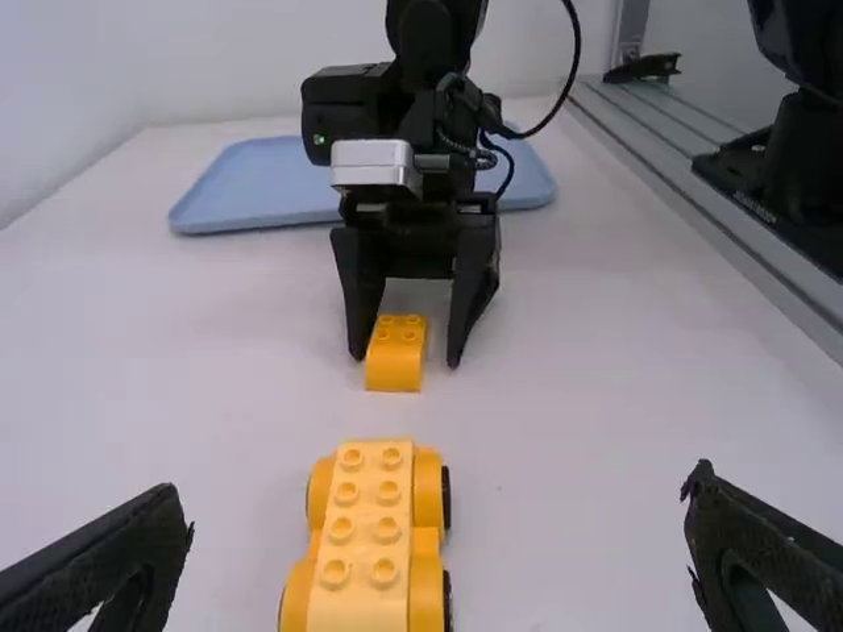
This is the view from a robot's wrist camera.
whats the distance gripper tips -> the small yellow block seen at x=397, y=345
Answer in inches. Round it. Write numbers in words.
eight inches
